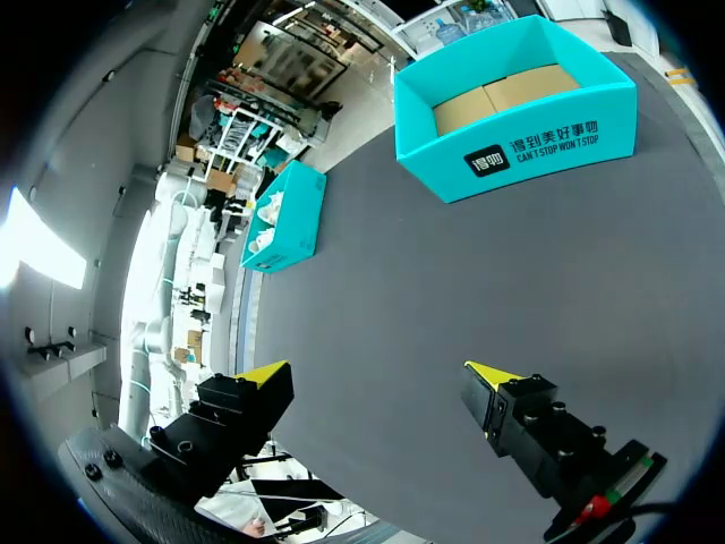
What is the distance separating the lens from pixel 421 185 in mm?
450

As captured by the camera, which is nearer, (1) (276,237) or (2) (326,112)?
(1) (276,237)

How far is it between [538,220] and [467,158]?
0.445 ft

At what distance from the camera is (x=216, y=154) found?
3267mm

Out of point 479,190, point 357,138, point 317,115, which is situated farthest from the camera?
point 317,115

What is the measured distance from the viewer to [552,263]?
257 millimetres

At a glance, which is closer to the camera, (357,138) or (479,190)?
(479,190)

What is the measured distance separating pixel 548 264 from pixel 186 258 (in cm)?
517.1

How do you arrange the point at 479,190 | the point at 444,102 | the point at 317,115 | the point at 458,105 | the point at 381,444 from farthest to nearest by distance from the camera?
1. the point at 317,115
2. the point at 444,102
3. the point at 458,105
4. the point at 381,444
5. the point at 479,190

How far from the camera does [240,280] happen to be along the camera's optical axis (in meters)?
1.373

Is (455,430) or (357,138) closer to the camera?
(455,430)

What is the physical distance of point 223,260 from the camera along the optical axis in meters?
2.201

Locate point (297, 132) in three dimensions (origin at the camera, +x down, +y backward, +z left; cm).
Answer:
(-208.7, -277.3, 114.6)

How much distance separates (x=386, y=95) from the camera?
84.30 inches

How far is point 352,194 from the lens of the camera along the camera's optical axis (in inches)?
24.38

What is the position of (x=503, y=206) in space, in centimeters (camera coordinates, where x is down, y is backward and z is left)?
(-11.2, -32.2, -19.5)

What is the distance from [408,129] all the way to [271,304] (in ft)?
2.584

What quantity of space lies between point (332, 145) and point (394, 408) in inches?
120.81

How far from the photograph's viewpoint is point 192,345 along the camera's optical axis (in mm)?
3302

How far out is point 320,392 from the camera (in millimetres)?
541

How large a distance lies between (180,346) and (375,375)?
464.1 cm

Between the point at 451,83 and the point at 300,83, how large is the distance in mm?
5510

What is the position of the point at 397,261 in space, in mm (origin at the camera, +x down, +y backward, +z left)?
(-34, -456, -36)
